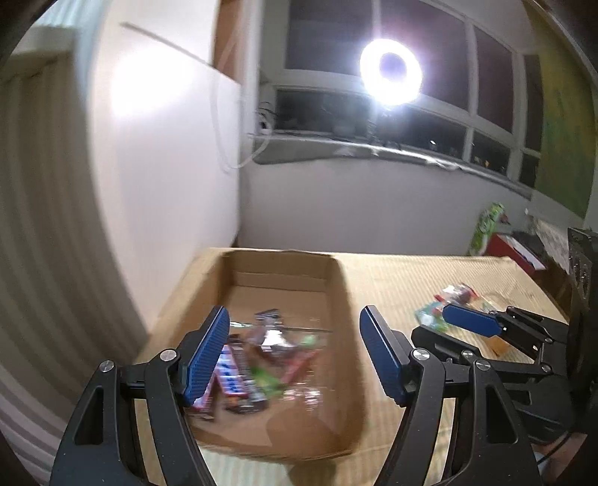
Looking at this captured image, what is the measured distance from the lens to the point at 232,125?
0.59 metres

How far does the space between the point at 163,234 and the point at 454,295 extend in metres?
0.46

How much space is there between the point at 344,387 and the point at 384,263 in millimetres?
285

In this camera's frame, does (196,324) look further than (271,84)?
No

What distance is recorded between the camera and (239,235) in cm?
88.0

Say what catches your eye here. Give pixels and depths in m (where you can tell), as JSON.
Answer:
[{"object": "red box", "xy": [506, 250]}, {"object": "white appliance", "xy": [168, 150], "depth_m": 0.282}, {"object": "shallow cardboard box", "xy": [338, 292], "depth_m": 0.278}, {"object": "bright ring light", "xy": [391, 71]}]

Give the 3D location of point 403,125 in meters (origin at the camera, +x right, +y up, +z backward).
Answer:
(0.755, 0.859, -1.300)

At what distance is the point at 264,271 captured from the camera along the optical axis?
13.05 inches

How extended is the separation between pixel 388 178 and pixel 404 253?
0.35m

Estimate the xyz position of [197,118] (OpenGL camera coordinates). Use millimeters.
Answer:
(-184, 249, -361)

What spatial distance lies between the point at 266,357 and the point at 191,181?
33.3cm

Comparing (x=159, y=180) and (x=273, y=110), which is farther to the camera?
(x=273, y=110)

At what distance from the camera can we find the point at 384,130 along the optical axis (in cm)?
132.6

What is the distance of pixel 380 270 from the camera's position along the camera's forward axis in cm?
39.6

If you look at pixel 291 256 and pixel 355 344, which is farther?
pixel 291 256

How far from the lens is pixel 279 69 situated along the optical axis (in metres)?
1.12

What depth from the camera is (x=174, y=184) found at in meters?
0.32

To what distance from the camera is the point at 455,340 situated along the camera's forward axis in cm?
12.0
